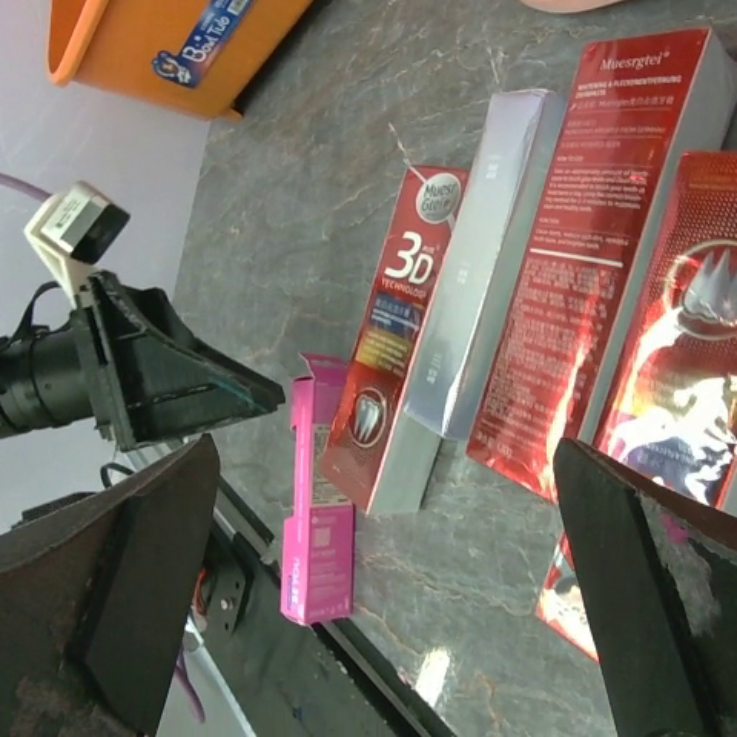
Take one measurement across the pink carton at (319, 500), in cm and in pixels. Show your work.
True size ≈ 17.5 cm
Edge pixels: (315, 623), (324, 357)
Size in pixels = sqrt((324 - 315)^2 + (623 - 357)^2) = 266 px
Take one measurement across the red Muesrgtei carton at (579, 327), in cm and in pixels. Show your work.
True size ≈ 19.1 cm
Edge pixels: (529, 488), (673, 33)
Size in pixels = sqrt((673 - 529)^2 + (488 - 33)^2) = 477 px
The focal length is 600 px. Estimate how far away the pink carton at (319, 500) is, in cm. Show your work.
Distance = focal length * true size / size in pixels = 600 * 17.5 / 266 = 39.5 cm
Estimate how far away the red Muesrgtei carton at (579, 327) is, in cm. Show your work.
Distance = focal length * true size / size in pixels = 600 * 19.1 / 477 = 24.0 cm
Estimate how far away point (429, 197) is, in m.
0.331
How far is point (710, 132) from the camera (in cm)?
23.8
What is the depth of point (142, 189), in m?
0.739
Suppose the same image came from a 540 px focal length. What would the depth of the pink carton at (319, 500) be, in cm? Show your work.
Distance = focal length * true size / size in pixels = 540 * 17.5 / 266 = 35.5 cm
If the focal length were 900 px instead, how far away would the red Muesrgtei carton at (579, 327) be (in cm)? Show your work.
Distance = focal length * true size / size in pixels = 900 * 19.1 / 477 = 36.0 cm
